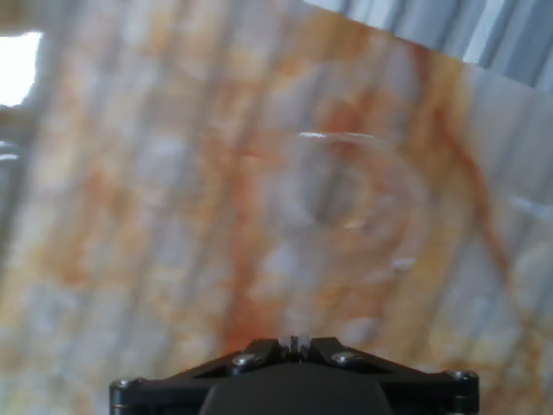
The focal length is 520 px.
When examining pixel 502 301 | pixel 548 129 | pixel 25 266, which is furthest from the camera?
pixel 25 266

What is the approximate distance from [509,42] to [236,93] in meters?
0.22

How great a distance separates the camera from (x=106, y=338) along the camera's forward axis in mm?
470

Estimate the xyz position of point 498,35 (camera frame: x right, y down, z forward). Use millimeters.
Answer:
(173, -134, 398)

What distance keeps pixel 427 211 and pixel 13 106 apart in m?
0.35

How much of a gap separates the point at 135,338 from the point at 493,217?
325 millimetres

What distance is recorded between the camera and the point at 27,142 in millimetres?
442

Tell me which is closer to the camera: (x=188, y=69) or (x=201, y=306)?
(x=188, y=69)

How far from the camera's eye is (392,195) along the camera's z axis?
0.43 m

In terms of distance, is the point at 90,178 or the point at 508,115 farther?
the point at 90,178

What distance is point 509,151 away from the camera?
412mm

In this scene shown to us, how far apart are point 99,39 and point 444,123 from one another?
28.2 centimetres

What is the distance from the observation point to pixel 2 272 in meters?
0.47

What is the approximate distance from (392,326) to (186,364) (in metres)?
0.18

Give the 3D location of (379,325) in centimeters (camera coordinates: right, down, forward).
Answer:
(8.9, 10.2, 44.8)

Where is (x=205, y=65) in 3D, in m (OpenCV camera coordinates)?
(-0.056, -0.114, 0.419)

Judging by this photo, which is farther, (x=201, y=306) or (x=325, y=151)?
(x=201, y=306)

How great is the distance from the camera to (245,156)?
43.0 cm

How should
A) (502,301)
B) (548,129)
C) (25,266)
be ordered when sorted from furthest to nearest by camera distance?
(25,266) → (502,301) → (548,129)

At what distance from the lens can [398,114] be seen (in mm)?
414

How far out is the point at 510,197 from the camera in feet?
1.37

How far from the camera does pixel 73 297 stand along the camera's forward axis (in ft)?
1.53

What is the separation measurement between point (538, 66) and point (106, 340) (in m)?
0.43
